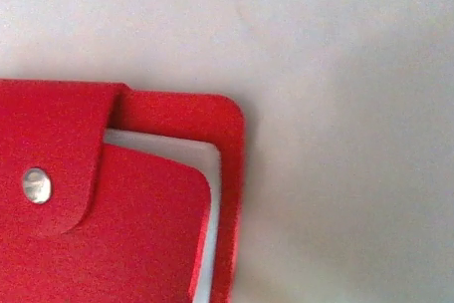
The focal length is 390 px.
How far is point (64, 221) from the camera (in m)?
0.11
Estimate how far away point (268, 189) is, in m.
0.09
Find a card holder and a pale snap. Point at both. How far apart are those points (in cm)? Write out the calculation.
Card holder: pixel (65, 243), depth: about 11.4 cm
Pale snap: pixel (36, 184), depth: about 11.3 cm
Difference in the image plane: about 1.9 cm
Depth difference = 11.4 - 11.3 = 0.1 cm
Straight-line distance = sqrt(difference in the image plane^2 + depth difference^2) = sqrt(1.9^2 + 0.1^2) = 1.9 cm
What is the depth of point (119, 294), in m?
0.11
